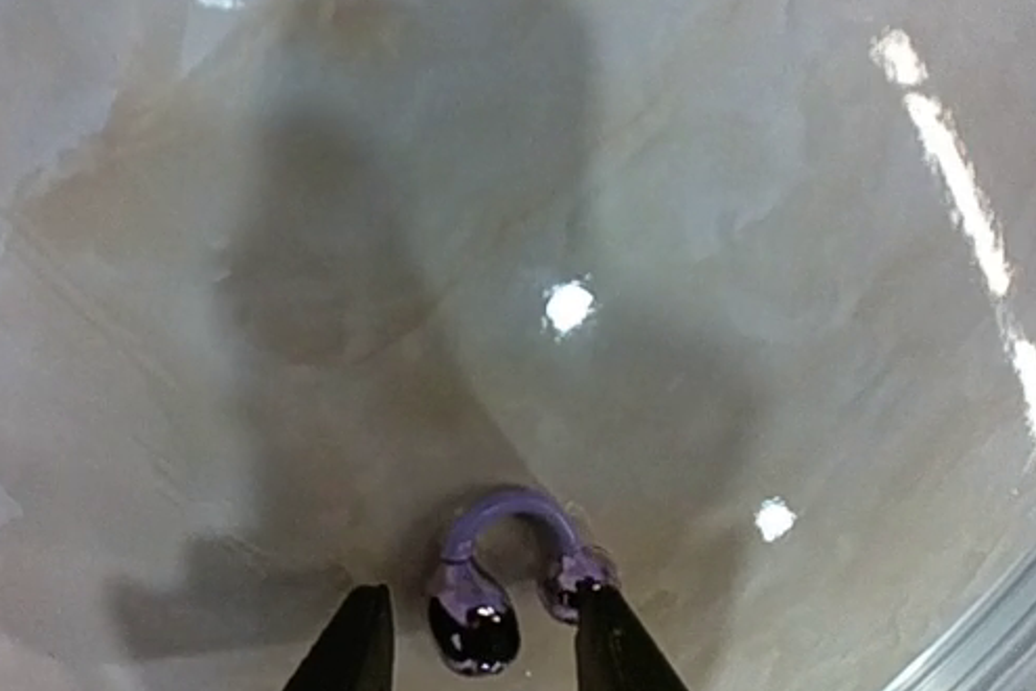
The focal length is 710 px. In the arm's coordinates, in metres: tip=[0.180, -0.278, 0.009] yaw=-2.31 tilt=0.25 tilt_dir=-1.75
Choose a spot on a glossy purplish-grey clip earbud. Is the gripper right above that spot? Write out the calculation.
Glossy purplish-grey clip earbud: at (476, 629)
Where the gripper would land: (484, 621)
Gap right in the picture: about -0.002 m
Gap up in the picture: about -0.001 m
Picture right, in the arm's axes = (cos(yaw), sin(yaw)) = (cos(-2.31), sin(-2.31)) = (-0.674, -0.739)
Picture up, in the arm's axes = (-sin(yaw), cos(yaw)) = (0.739, -0.674)
Move = gap right * picture right + gap up * picture up = -0.002 * (-0.674, -0.739) + (-0.001) * (0.739, -0.674) = (0.001, 0.002) m
Goal = tip + move = (0.180, -0.278) + (0.001, 0.002) = (0.181, -0.276) m
Length of the move = sqrt(0.001^2 + 0.002^2) = 0.002 m
Lined up (within 0.02 m)? 0.002 < 0.02, so yes
